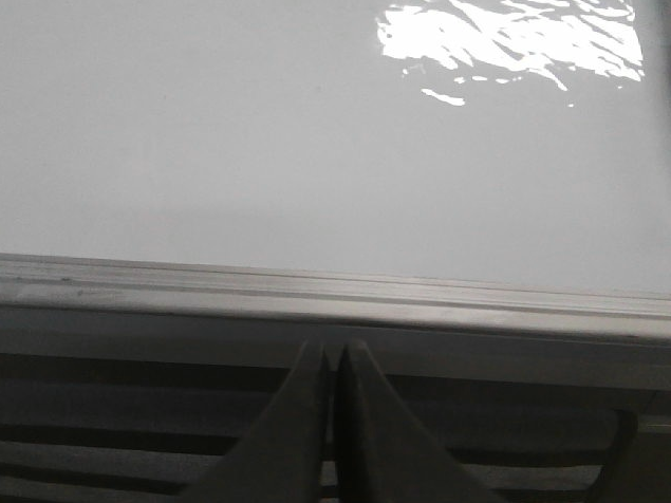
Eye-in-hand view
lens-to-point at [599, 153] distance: 219 millimeters
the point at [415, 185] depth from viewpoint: 216 millimeters
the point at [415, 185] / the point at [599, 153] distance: 78 millimeters
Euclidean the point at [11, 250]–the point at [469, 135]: 192 millimeters
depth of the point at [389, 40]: 219 millimeters
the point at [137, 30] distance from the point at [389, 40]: 105 millimeters
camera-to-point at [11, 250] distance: 209 millimeters
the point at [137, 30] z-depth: 216 millimeters
